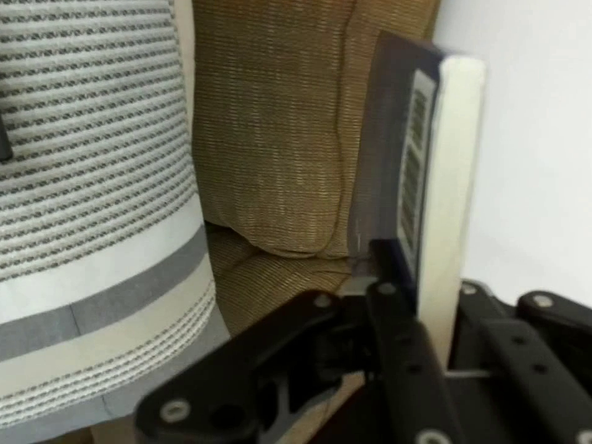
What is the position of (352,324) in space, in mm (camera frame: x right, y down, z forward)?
(15, 27, 120)

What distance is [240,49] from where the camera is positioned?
41.1cm

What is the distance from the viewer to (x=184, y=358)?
32.6cm

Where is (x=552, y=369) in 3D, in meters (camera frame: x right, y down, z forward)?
(0.050, 0.029, 0.086)

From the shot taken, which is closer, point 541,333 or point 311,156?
point 541,333

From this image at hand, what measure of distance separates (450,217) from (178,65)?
223 mm

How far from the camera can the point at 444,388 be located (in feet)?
0.262

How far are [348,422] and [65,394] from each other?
253 millimetres

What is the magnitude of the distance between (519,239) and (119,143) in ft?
1.582

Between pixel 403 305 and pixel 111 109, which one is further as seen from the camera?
pixel 111 109

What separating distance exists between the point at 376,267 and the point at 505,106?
0.462 metres

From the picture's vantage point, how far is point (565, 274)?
0.513m

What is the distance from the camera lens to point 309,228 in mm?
495

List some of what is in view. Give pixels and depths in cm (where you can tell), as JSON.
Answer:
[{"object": "book", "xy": [420, 179]}, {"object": "pillow", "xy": [72, 240], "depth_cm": 24.0}]

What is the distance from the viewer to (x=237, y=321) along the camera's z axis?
0.519 m

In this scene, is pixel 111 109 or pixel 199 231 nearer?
pixel 111 109

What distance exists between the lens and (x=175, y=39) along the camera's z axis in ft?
0.898

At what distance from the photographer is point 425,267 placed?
113 mm
